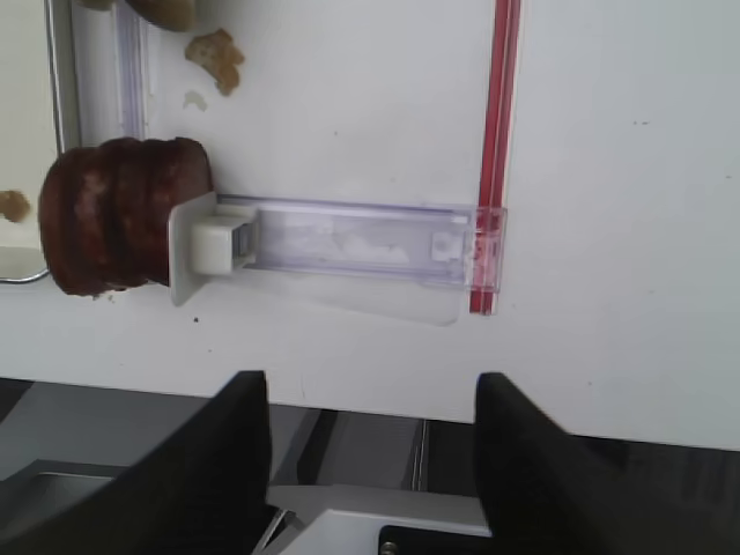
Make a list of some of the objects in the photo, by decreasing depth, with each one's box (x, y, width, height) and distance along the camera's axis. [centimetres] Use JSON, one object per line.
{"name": "brown food crumb", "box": [0, 191, 31, 32], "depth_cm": 27.1}
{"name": "metal tray", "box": [0, 0, 80, 284], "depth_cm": 26.6}
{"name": "clear plastic strip", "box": [113, 2, 32, 137], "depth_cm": 25.0}
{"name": "brown food crumb", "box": [185, 29, 60, 67], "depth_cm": 24.7}
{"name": "red strip", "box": [469, 0, 51, 314], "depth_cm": 24.1}
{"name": "brown bread roll", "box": [39, 138, 174, 158], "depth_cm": 21.0}

